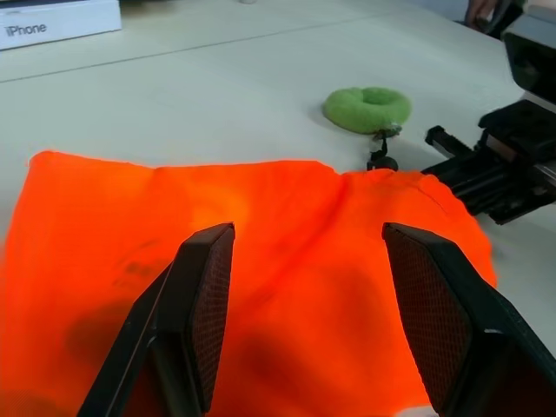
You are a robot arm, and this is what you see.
Work out how far the green disc tag at [368, 107] is from the camera's viewpoint. No need to be exact.
Answer:
approximately 11 in
Camera-to-spot at pixel [147, 171] range? No need to be exact.
Answer:
approximately 6 in
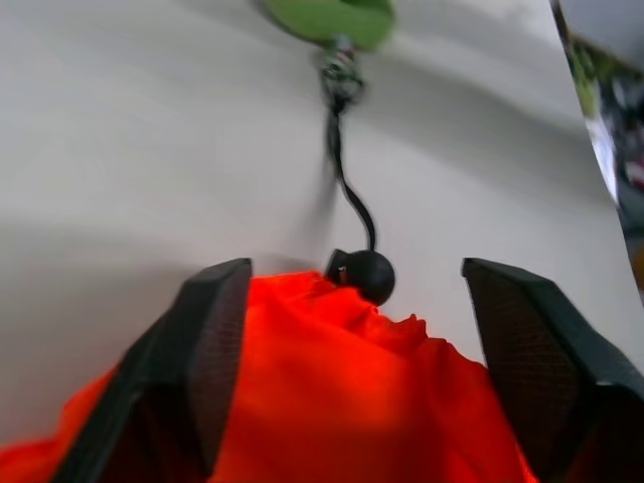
Work out how far the spot at pixel [529, 310] is from the camera's viewpoint. No need to be exact.
Answer:
approximately 3 in
Camera-to-spot at pixel [516, 377] range? No need to be exact.
Answer:
approximately 3 in
